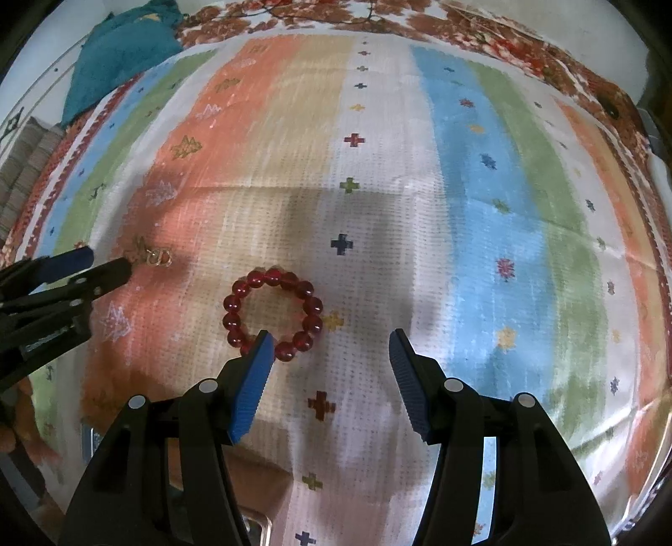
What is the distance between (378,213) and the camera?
19.5 centimetres

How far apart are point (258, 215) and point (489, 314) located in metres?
0.198

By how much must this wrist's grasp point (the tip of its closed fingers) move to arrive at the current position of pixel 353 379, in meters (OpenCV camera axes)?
(0.011, 0.030, 0.026)

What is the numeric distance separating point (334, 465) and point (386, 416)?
0.047 metres

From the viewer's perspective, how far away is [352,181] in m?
0.207

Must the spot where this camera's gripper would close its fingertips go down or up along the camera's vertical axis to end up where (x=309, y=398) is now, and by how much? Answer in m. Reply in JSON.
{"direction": "down", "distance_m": 0.043}

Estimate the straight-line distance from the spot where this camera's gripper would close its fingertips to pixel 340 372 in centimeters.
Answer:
3.8

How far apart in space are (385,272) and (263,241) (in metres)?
0.094

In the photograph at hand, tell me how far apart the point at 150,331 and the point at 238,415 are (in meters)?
0.152

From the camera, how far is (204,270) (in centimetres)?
18.5

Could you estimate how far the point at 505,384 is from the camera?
0.490 ft

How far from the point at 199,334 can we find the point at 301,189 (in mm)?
140

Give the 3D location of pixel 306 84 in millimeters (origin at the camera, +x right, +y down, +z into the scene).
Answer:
(-37, -243, 263)

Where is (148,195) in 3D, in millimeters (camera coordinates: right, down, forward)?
(-197, -84, 210)

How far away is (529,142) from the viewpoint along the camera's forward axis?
9.27 inches

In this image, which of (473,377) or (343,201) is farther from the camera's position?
(343,201)

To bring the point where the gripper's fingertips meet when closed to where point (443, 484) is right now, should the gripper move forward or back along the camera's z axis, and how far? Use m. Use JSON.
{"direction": "back", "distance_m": 0.089}

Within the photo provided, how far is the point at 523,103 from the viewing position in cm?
27.4

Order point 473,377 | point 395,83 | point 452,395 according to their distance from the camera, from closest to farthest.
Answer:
1. point 452,395
2. point 473,377
3. point 395,83

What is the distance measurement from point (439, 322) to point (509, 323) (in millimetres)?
64

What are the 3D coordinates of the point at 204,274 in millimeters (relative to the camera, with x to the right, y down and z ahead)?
(-102, -1, 184)

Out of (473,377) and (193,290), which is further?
(193,290)

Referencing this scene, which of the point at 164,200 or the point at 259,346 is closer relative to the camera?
the point at 259,346

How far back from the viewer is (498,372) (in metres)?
0.154

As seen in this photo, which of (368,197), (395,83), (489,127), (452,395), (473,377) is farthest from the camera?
(395,83)

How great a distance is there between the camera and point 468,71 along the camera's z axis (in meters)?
0.295

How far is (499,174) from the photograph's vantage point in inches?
8.31
